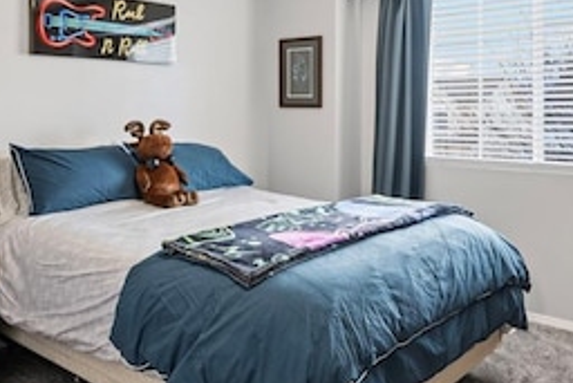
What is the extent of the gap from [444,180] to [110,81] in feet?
7.59

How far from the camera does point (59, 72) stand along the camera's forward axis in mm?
3515

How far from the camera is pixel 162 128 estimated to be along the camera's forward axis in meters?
3.54

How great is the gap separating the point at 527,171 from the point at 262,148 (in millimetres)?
2049

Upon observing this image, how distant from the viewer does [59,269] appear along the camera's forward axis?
8.56 feet

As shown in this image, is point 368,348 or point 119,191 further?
point 119,191

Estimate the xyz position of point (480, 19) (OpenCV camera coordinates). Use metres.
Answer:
(1.29, -1.16, 3.78)

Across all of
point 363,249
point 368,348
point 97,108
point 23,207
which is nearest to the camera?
point 368,348

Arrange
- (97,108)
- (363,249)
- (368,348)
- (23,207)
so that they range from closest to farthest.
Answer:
(368,348) < (363,249) < (23,207) < (97,108)

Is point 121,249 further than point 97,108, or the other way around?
point 97,108

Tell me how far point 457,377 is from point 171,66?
8.76 feet

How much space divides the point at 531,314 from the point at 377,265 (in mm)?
2034

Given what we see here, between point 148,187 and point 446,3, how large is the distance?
2.34 metres

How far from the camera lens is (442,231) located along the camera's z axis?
2557mm

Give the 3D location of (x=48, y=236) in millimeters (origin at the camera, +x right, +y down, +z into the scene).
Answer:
(-1066, 181, 2736)

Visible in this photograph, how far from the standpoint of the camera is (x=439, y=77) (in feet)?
13.2

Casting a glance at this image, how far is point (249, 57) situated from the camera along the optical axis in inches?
181

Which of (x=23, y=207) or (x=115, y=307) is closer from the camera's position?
(x=115, y=307)

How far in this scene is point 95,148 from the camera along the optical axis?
3.46 m

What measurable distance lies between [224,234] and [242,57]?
245cm

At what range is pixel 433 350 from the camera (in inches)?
88.8

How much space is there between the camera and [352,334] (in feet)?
6.17

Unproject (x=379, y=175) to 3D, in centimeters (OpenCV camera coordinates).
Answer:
(67, -13, 424)
